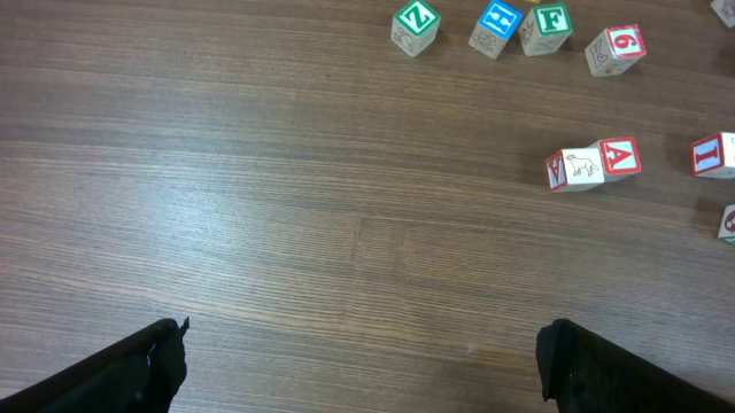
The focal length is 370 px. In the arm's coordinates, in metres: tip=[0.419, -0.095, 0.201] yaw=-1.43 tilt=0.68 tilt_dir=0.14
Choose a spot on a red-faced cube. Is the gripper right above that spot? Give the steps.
Red-faced cube: at (713, 149)
Where the gripper would land: (366, 306)
Error right in the picture: about 0.281 m
Error up in the picture: about 0.127 m
Picture right, in the arm's axes = (cos(yaw), sin(yaw)) = (cos(-1.43), sin(-1.43)) = (0.140, -0.990)
Picture up, in the arm's axes = (-sin(yaw), cos(yaw)) = (0.990, 0.140)
Move = error right * picture right + error up * picture up = 0.281 * (0.140, -0.990) + 0.127 * (0.990, 0.140) = (0.165, -0.260) m
Goal = tip + move = (0.419, -0.095) + (0.165, -0.260) = (0.584, -0.355) m
Length of the move = sqrt(0.165^2 + (-0.260)^2) = 0.308 m
Lined up (within 0.02 m)? 0.308 >= 0.02, so no
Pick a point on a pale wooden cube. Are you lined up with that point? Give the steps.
Pale wooden cube: at (616, 49)
Where the gripper would land: (366, 306)
Error right in the picture: about 0.207 m
Error up in the picture: about 0.212 m
Picture right, in the arm's axes = (cos(yaw), sin(yaw)) = (cos(-1.43), sin(-1.43)) = (0.140, -0.990)
Picture up, in the arm's axes = (-sin(yaw), cos(yaw)) = (0.990, 0.140)
Move = error right * picture right + error up * picture up = 0.207 * (0.140, -0.990) + 0.212 * (0.990, 0.140) = (0.239, -0.175) m
Goal = tip + move = (0.419, -0.095) + (0.239, -0.175) = (0.658, -0.270) m
Length of the move = sqrt(0.239^2 + (-0.175)^2) = 0.296 m
Lined up (within 0.02 m)? 0.296 >= 0.02, so no
